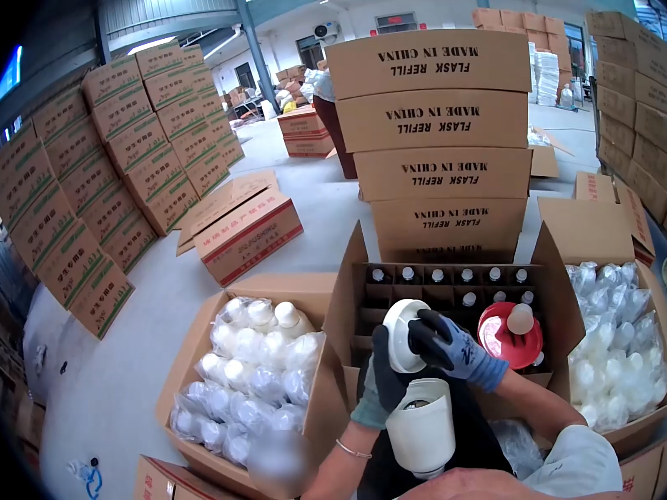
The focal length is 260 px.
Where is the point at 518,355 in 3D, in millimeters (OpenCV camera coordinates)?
(542, 320, 562)

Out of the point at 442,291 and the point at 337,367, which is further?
the point at 442,291

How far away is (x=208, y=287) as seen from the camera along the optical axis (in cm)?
184.8

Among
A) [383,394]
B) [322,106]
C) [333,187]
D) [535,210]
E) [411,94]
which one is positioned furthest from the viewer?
[333,187]

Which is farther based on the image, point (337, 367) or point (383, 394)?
point (337, 367)

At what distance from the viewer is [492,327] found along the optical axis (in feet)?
2.22

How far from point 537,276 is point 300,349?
0.86m

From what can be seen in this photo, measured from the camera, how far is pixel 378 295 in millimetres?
937

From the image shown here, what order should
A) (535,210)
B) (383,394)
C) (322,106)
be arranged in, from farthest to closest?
(322,106) → (535,210) → (383,394)

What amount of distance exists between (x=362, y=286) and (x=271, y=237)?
34.49 inches

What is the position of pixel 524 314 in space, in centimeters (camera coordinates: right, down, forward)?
(55.6, 19.4, 57.9)

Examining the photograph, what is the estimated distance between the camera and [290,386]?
2.264ft

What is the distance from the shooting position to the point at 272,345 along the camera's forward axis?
79.7 centimetres

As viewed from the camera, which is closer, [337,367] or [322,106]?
[337,367]

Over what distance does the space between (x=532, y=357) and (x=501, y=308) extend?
7.84 inches

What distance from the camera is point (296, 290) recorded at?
110.0 centimetres

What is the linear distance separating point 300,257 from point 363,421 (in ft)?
4.19

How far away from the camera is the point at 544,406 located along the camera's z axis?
0.25m

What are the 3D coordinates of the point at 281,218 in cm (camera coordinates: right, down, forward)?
(-34.0, -20.5, 162.2)

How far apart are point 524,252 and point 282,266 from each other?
1.32 m

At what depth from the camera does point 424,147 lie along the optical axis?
2.664 feet

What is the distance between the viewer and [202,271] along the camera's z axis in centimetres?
193.4

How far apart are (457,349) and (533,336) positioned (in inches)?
19.81
